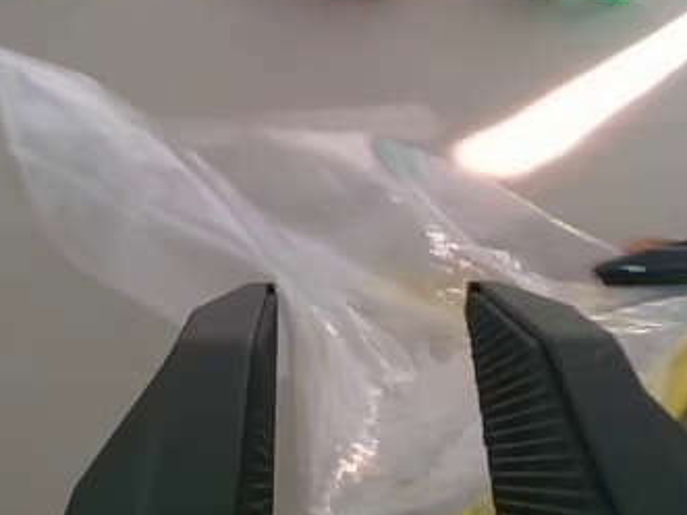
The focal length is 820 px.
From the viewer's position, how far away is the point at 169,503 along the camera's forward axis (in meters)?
0.06

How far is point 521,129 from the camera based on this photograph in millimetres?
446

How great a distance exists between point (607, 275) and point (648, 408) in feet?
0.72

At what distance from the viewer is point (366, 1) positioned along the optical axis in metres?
0.53

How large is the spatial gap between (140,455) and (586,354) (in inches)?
1.61

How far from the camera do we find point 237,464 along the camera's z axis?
6.4cm

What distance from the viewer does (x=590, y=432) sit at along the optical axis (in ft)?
0.22

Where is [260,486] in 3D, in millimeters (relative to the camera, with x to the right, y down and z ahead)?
(-7, 19, 68)

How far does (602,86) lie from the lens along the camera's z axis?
20.91 inches

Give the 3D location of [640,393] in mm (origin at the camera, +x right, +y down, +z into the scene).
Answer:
(25, 12, 72)

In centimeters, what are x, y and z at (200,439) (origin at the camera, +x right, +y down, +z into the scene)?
(-1.2, 1.5, 6.7)

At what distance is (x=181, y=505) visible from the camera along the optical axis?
61mm

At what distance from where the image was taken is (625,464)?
65 millimetres

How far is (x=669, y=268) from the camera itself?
277 mm
